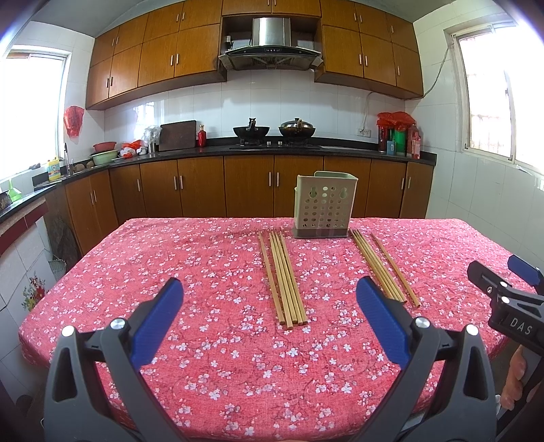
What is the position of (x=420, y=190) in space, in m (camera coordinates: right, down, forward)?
(1.414, -0.301, 1.597)

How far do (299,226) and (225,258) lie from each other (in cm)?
17.6

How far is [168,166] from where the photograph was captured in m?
1.484

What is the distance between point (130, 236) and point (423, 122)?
2474 mm

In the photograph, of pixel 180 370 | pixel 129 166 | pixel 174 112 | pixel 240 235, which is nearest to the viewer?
pixel 180 370

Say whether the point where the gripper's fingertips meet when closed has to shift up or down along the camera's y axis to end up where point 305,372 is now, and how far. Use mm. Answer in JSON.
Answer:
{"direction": "down", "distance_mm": 125}

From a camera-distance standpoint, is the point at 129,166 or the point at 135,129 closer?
the point at 129,166

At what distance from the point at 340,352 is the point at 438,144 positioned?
2119 millimetres

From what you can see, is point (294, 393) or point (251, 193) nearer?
point (294, 393)

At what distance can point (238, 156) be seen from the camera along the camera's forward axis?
1484mm

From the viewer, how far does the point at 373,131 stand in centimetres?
193.4

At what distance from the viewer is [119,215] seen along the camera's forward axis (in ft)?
5.334

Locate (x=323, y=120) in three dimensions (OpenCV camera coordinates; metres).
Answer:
(0.539, -1.031, 1.901)

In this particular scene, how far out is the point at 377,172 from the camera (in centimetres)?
154.5

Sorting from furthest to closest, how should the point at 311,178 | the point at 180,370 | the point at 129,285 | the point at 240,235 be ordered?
the point at 240,235 → the point at 311,178 → the point at 129,285 → the point at 180,370

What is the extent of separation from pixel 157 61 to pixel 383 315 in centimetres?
223.1

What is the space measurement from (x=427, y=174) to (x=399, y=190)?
0.381 m

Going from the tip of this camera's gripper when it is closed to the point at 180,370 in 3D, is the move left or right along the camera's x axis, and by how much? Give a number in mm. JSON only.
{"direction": "left", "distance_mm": 97}

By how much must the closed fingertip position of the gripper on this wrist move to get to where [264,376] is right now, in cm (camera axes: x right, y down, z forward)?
(-0.6, 12.6, 4.3)

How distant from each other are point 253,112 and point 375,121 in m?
1.318

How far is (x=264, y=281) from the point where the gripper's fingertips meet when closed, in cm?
20.6

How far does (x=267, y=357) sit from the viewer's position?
197mm

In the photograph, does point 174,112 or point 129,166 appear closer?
point 129,166

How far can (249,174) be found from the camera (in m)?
1.540

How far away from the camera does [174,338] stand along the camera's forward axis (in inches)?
8.18

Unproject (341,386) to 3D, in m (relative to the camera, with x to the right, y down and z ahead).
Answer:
(0.073, 0.169, 0.156)

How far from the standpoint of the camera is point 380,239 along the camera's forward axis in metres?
0.462
